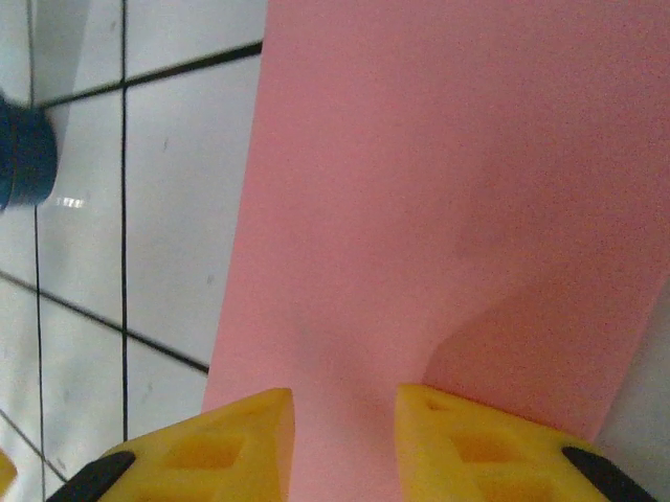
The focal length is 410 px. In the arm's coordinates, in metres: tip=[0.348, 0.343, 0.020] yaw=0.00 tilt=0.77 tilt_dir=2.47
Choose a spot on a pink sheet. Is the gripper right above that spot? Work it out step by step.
Pink sheet: at (454, 224)
Spot straight below the gripper: (367, 395)
Gap right in the picture ≈ 0.023 m
Gap up in the picture ≈ 0.041 m
Picture right, in the arm's axes = (cos(yaw), sin(yaw)) = (cos(0.00), sin(0.00)) = (1.000, 0.000)
Picture up, in the arm's axes = (-sin(yaw), cos(yaw)) = (0.000, 1.000)
Move = gap right × picture right + gap up × picture up = 0.023 × (1.000, 0.000) + 0.041 × (0.000, 1.000) = (0.023, 0.041) m
Goal = tip + move = (0.348, 0.343) + (0.023, 0.041) = (0.371, 0.384) m
Distance to move = √(0.023² + 0.041²) = 0.047 m
Lined up (within 0.02 m)? 0.047 ≥ 0.02, so no
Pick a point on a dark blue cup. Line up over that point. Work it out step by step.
Dark blue cup: at (28, 156)
Spot straight below the gripper: (367, 395)
Gap right in the picture ≈ -0.179 m
Gap up in the picture ≈ 0.083 m
Picture right, in the arm's axes = (cos(yaw), sin(yaw)) = (cos(0.00), sin(0.00)) = (1.000, 0.000)
Picture up, in the arm's axes = (-sin(yaw), cos(yaw)) = (0.000, 1.000)
Move = gap right × picture right + gap up × picture up = -0.179 × (1.000, 0.000) + 0.083 × (0.000, 1.000) = (-0.179, 0.083) m
Goal = tip + move = (0.348, 0.343) + (-0.179, 0.083) = (0.169, 0.426) m
Distance to move = √((-0.179)² + 0.083²) = 0.197 m
Lined up to begin with (within 0.02 m)? 0.197 ≥ 0.02, so no
